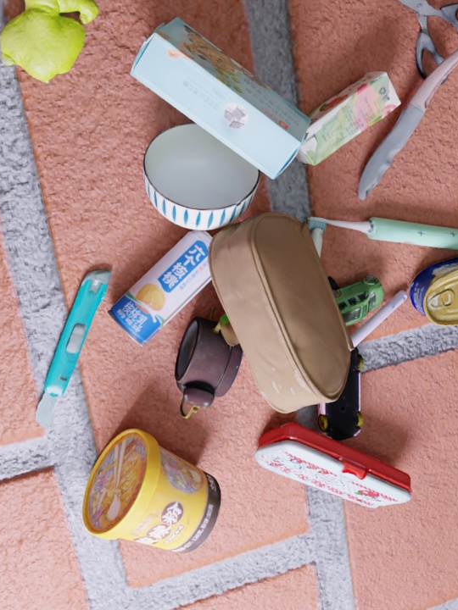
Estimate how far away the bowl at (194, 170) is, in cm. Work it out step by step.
Endpoints: (147, 146), (241, 215)
Actual size ≈ 11.9 cm
Apparent size = √((241 − 147)² + (215 − 146)²) = 117 px
Focal length ≈ 780 px
Depth = focal length × actual size / apparent size = 780 × 11.9 / 117 = 79.3 cm
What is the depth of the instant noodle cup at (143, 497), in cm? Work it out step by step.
Endpoints: (85, 489), (220, 489)
Actual size ≈ 14.9 cm
Apparent size = 220 − 85 = 135 px
Depth = focal length × actual size / apparent size = 780 × 14.9 / 135 = 86.1 cm
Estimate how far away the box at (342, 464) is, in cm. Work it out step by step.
Endpoints: (260, 437), (411, 497)
Actual size ≈ 19.9 cm
Apparent size = √((411 − 260)² + (497 − 437)²) = 162 px
Depth = focal length × actual size / apparent size = 780 × 19.9 / 162 = 95.8 cm
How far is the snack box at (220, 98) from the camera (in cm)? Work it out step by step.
Endpoints: (145, 39), (297, 153)
Actual size ≈ 18.6 cm
Apparent size = √((297 − 145)² + (153 − 39)²) = 190 px
Depth = focal length × actual size / apparent size = 780 × 18.6 / 190 = 76.4 cm
